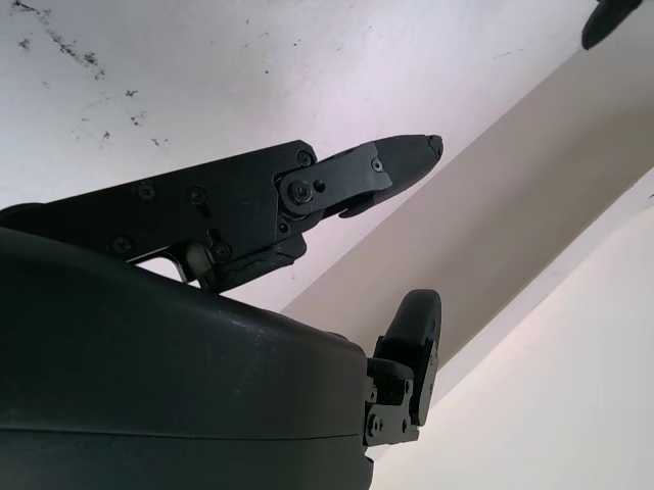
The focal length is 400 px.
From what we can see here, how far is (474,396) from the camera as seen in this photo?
67.5 cm

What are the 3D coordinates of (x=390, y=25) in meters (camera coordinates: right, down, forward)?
(0.047, -0.189, 0.341)

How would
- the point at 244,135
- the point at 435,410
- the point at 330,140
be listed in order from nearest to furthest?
the point at 244,135, the point at 330,140, the point at 435,410

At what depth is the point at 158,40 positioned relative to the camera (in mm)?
217

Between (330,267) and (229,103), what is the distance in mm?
432

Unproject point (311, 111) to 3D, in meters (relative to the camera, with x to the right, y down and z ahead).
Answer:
(-0.021, -0.118, 0.351)

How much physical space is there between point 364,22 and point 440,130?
0.29 m

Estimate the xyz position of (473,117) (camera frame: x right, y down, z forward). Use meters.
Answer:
(0.219, -0.204, 0.636)

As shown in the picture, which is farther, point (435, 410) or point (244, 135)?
point (435, 410)

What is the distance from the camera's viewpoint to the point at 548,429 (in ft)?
2.27

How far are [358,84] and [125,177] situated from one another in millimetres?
218

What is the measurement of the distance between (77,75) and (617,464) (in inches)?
36.26

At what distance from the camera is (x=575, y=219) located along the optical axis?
2.429 ft

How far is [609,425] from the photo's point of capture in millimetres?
696

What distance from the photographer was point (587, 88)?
0.75 meters

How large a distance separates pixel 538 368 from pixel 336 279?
381 mm

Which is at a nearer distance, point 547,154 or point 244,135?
point 244,135

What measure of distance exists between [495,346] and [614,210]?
31.0cm

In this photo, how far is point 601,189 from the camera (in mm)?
750

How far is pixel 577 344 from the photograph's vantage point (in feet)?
2.29

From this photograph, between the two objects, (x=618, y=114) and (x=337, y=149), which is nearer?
(x=337, y=149)

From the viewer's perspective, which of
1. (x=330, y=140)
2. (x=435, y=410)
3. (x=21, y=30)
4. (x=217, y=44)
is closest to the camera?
(x=21, y=30)

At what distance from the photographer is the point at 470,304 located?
28.62 inches
